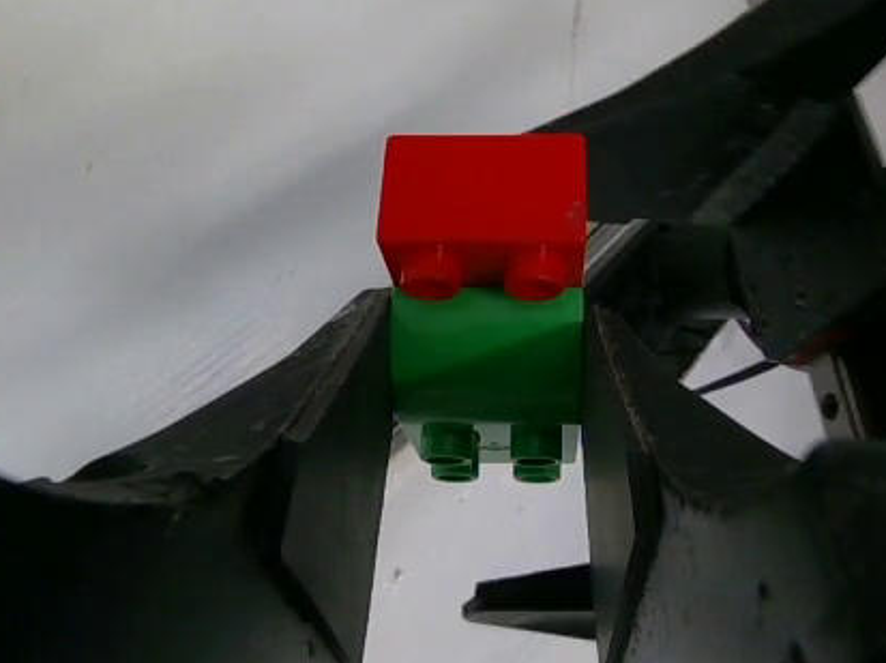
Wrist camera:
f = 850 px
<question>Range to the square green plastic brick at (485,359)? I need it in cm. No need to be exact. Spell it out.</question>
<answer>Fourteen centimetres.</answer>
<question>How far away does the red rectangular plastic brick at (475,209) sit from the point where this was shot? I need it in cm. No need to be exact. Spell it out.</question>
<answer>Thirteen centimetres.</answer>
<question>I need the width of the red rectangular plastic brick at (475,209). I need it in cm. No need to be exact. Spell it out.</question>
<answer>Three centimetres.</answer>
